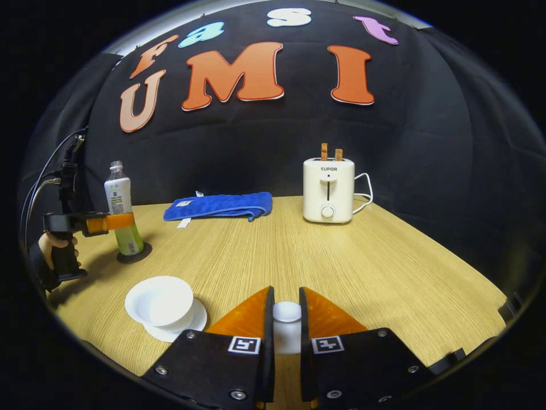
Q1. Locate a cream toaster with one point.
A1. (328, 191)

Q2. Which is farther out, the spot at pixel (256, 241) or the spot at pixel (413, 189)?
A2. the spot at pixel (413, 189)

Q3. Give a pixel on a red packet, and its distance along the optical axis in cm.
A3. I can't see the red packet here.

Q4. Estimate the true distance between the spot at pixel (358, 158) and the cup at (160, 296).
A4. Just about 70.8 cm.

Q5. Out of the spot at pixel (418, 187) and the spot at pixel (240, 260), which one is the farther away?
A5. It would be the spot at pixel (418, 187).

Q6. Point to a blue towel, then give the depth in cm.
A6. (219, 206), 54.4 cm

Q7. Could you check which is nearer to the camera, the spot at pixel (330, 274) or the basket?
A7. I don't see the basket anywhere in the frame.

